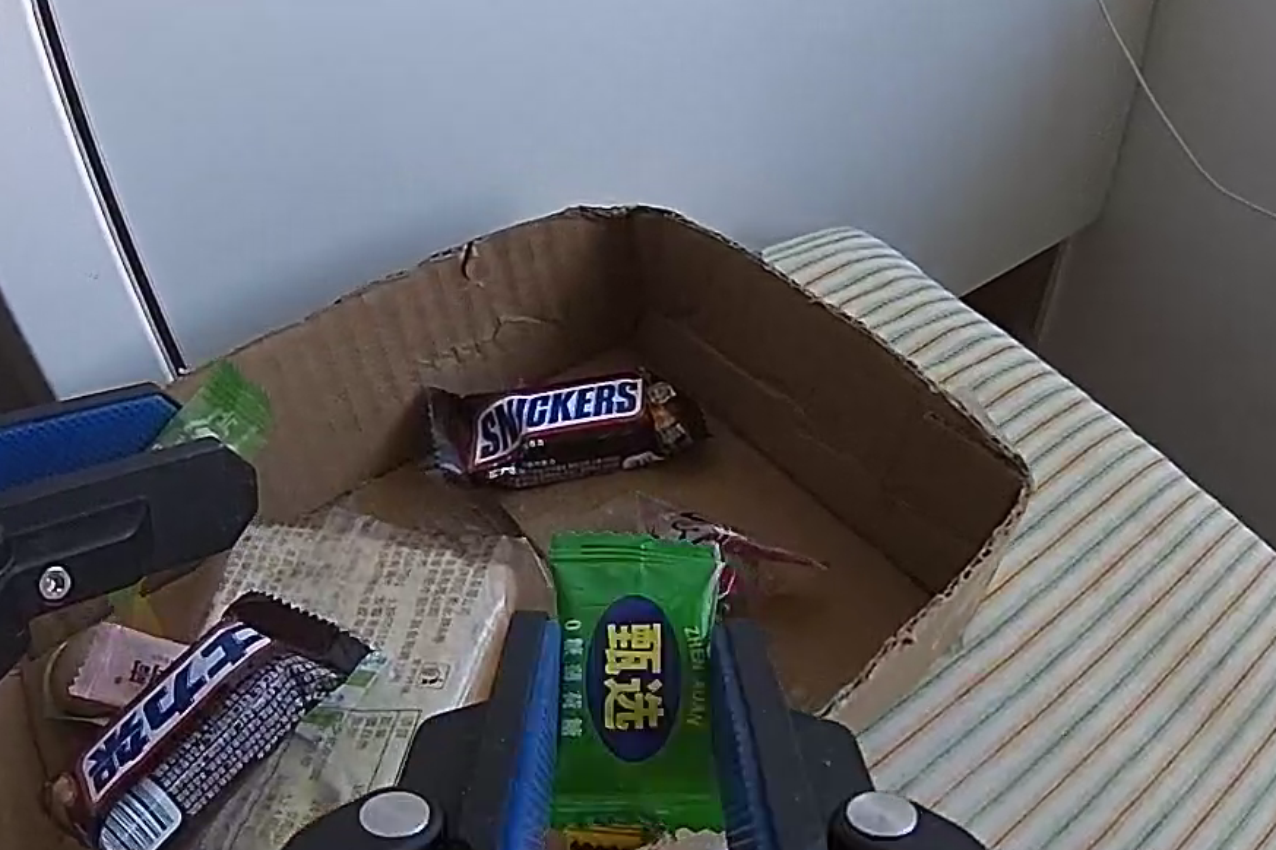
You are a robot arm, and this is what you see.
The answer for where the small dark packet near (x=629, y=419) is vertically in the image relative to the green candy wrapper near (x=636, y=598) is up.
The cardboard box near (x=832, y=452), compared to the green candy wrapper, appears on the right side in the image.
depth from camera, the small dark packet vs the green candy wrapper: farther
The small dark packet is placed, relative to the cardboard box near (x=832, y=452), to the left in this shot.
